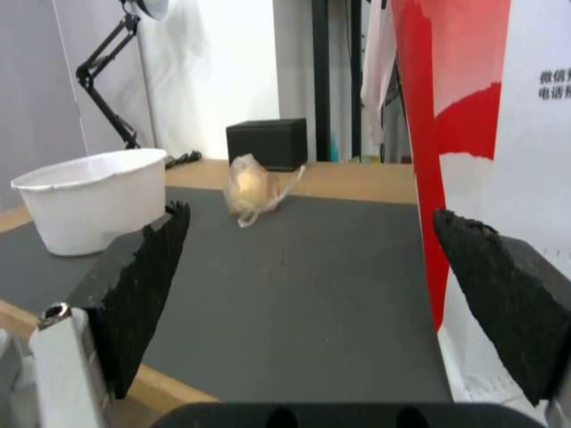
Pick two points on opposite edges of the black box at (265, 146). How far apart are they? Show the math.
Physical size ≈ 22.5 cm
Edges: (227, 148), (306, 144)
Size in the image = sqrt((306 - 227)^2 + (148 - 144)^2) = 79 px
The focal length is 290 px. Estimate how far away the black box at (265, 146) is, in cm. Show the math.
Distance = focal length * physical size / size in the image = 290 * 22.5 / 79 = 82.6 cm
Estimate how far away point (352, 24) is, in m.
1.319
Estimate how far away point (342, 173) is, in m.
0.737
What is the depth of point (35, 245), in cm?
50.6
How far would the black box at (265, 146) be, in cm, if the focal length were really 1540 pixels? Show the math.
Distance = focal length * physical size / size in the image = 1540 * 22.5 / 79 = 438.6 cm
